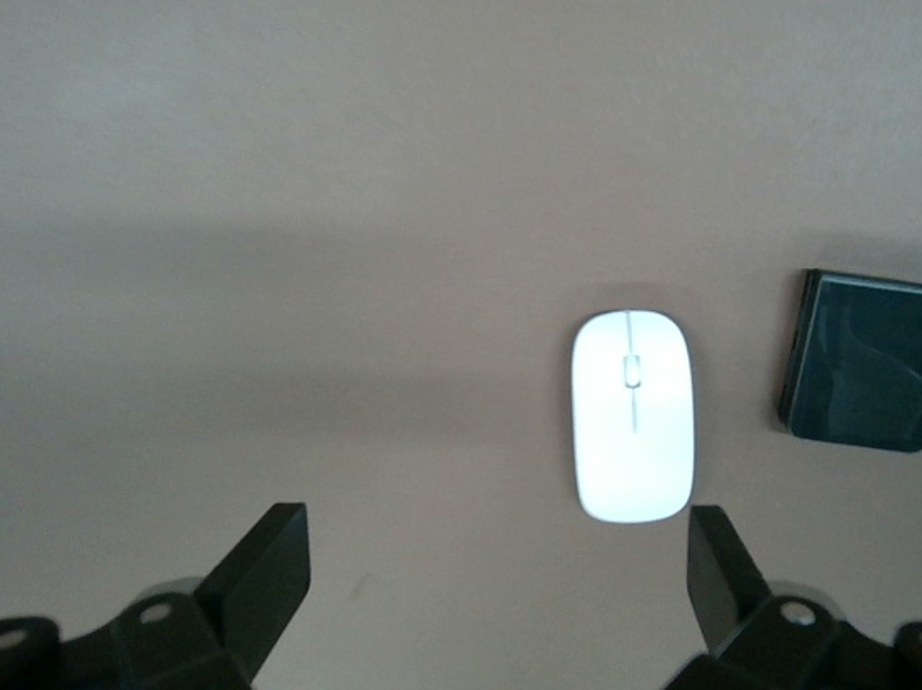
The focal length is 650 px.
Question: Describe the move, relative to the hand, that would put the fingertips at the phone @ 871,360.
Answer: Right by 174 mm; up by 17 mm; forward by 155 mm.

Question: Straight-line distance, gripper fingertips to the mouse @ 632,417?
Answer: 159 mm.

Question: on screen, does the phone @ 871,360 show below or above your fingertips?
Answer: Above.

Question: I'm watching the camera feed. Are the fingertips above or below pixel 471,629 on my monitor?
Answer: Above.

